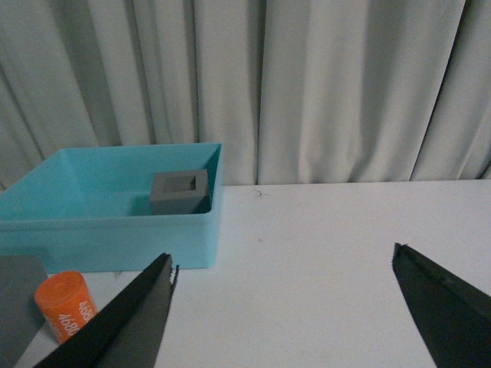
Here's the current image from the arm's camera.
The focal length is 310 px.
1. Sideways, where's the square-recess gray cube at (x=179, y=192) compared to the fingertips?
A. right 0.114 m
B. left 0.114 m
B.
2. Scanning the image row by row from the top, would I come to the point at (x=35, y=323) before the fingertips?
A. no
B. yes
A.
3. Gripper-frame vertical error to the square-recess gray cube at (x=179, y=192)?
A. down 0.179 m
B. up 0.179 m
A.
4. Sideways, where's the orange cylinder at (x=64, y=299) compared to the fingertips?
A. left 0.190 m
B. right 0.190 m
A.
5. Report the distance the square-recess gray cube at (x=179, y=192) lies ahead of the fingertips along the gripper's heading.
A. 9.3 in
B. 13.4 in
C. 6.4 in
B.
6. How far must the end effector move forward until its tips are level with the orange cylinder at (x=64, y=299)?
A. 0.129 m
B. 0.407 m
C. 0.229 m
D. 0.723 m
A.
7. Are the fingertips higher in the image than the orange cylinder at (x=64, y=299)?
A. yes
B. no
A.
